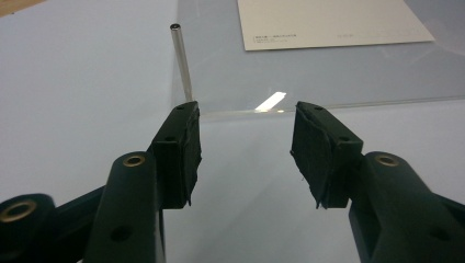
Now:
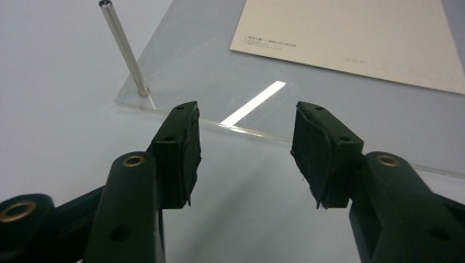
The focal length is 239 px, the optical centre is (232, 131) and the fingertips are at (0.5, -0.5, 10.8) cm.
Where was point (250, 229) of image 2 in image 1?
[252, 232]
